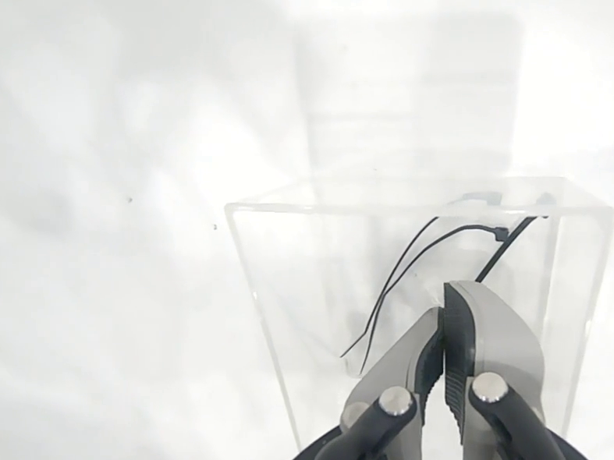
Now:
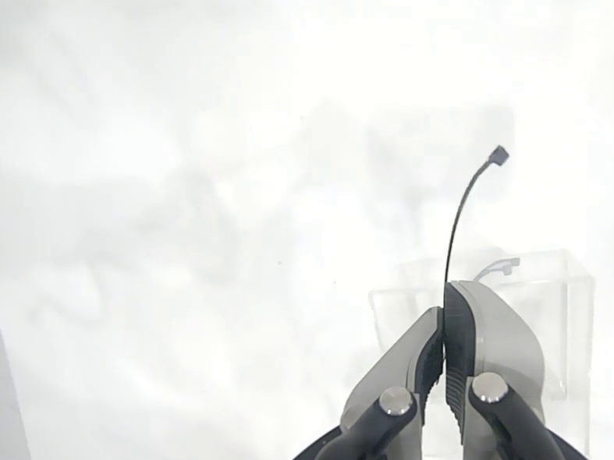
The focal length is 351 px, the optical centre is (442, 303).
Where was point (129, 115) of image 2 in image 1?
out of view
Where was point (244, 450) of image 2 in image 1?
[154, 449]
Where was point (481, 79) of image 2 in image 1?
out of view
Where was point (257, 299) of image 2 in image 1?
[115, 256]
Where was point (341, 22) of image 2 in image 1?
out of view
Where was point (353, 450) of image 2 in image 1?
on the gripper
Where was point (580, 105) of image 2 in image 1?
out of view
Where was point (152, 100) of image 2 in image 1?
out of view
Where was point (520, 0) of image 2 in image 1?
out of view
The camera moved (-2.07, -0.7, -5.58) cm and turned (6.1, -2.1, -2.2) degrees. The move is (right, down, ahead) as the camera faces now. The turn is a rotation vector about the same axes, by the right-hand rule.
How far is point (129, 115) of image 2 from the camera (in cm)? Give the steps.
Same point in image 1: out of view, so can't triangulate
Estimated depth ≈ 18.3 cm
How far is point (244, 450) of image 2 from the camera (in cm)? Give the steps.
Same point in image 1: (154, 449)
Lens distortion: small
With the camera's turn undone = (154, 449) rotated by (-6.1, 2.1, 2.2) degrees = (155, 478)
Shift in x = 155 − 244 = -89 px
Pixels from centre = 155 − 442 = -287 px
Depth = (focal length × move right − pixels from centre × move ahead) ÷ shift = (351 × (-2.07) − (-287) × (-5.58)) ÷ (-89) = (-726.57 − 1601.46) ÷ (-89) = -2328.03 ÷ (-89) = 26.2 cm
